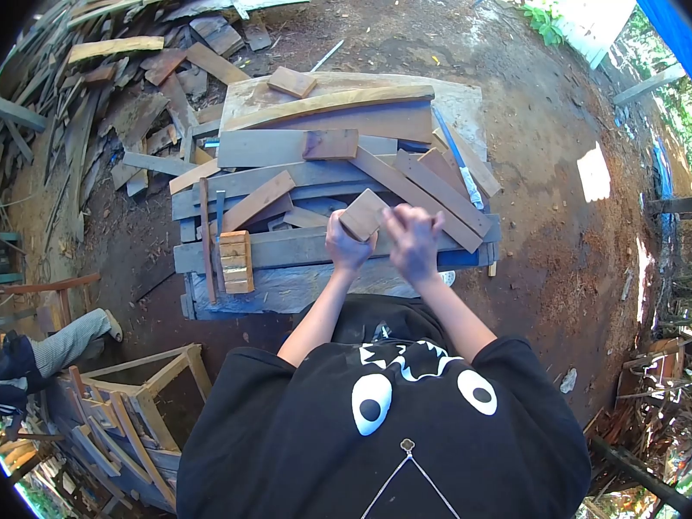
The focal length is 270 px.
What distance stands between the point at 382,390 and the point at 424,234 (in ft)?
0.86

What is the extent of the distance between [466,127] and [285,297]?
75.3 cm

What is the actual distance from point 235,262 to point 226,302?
0.14 metres

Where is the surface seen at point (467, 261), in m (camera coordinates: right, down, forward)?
(0.345, 0.005, 0.699)

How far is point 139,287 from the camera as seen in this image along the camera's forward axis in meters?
1.33

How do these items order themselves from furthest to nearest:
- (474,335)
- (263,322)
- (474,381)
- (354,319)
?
(263,322) > (354,319) > (474,335) > (474,381)

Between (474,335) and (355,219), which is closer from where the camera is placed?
(474,335)

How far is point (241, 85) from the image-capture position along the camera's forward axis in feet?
2.24

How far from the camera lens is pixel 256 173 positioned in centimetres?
66.6

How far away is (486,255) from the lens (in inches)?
29.01

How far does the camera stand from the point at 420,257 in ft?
1.35

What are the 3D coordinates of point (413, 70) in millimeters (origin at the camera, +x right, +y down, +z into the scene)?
(408, -1198, 1327)

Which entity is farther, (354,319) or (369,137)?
(369,137)

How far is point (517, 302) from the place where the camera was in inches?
54.69

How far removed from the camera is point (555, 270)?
1417mm

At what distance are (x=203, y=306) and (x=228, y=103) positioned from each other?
0.64 m

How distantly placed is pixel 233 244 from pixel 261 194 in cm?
14.4

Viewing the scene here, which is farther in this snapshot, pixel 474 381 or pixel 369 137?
pixel 369 137

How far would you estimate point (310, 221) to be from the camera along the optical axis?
685 mm

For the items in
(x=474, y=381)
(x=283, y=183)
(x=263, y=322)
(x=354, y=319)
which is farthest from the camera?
(x=263, y=322)

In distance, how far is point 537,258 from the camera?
1390mm

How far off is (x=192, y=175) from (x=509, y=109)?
1.92 m

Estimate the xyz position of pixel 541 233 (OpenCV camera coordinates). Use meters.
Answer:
(1.292, -0.179, 1.407)
